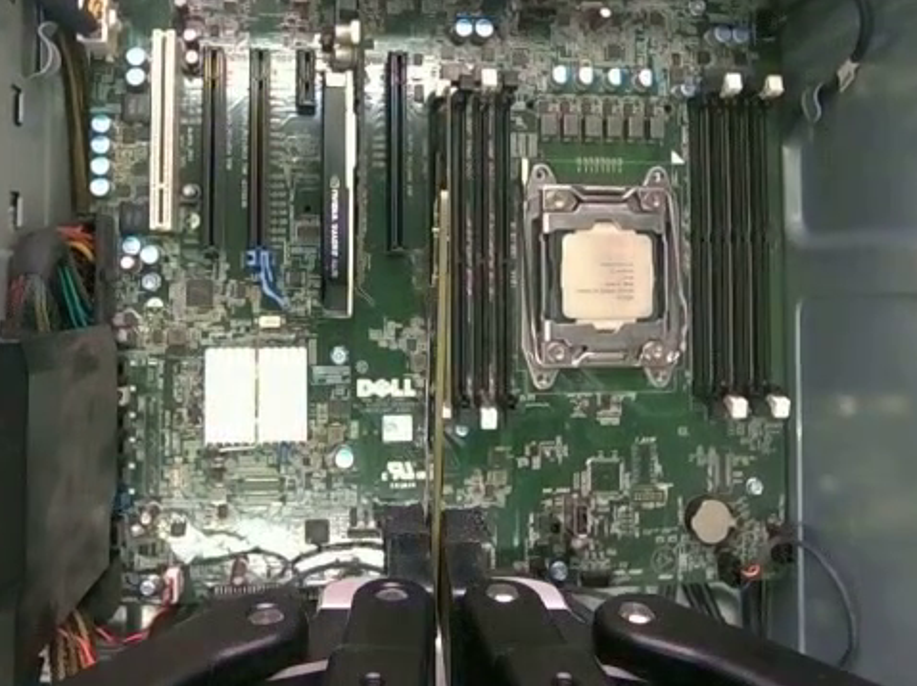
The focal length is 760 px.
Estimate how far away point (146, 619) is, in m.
0.326
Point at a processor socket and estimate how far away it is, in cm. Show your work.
Pixel: (611, 273)
Endpoints: (604, 186), (604, 366)
Apparent span = 366 - 186 = 180 px
True span ≈ 8.3 cm
Depth = focal length × true span / apparent span = 760 × 8.3 / 180 = 35.0 cm
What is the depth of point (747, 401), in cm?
34.2
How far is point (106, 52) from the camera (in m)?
0.329
